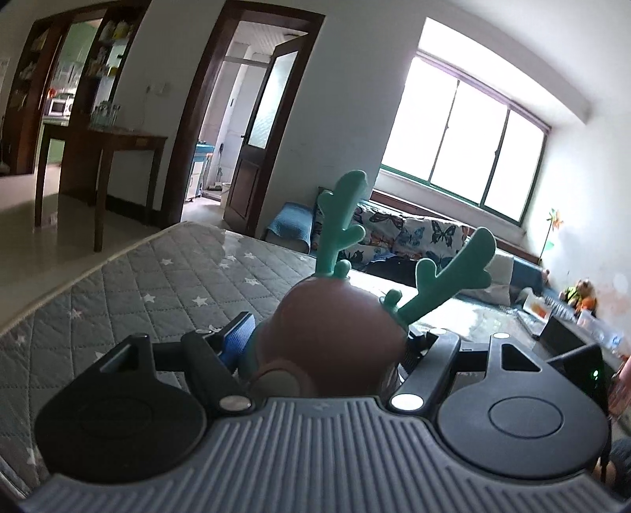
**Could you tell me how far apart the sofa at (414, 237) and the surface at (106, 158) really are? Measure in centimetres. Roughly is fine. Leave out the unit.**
214

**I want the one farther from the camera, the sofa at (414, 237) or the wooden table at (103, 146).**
sofa

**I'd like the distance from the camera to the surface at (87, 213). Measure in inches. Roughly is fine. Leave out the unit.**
78

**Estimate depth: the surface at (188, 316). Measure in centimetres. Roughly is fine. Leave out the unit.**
33

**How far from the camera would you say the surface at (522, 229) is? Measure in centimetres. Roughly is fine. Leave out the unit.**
275

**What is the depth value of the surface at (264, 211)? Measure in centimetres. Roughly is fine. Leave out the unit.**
234

